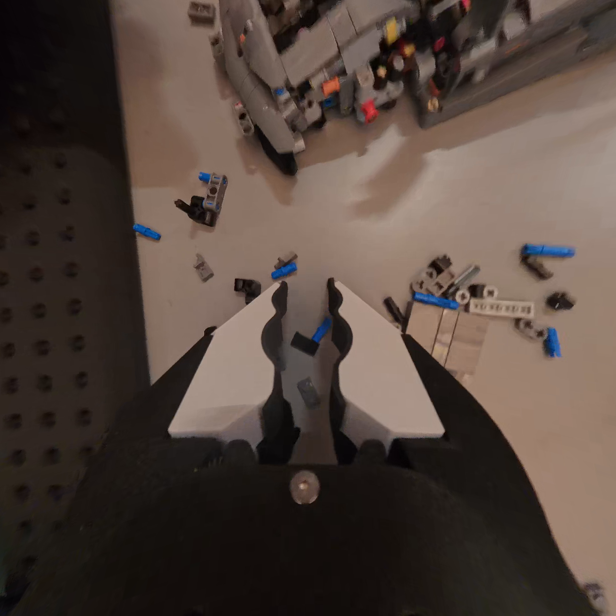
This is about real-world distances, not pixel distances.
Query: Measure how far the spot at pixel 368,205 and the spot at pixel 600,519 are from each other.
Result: Straight line: 8.4 in.
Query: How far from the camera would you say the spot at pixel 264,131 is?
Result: It's 5.2 in away.
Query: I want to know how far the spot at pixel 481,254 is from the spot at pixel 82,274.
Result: It's about 9.1 in.
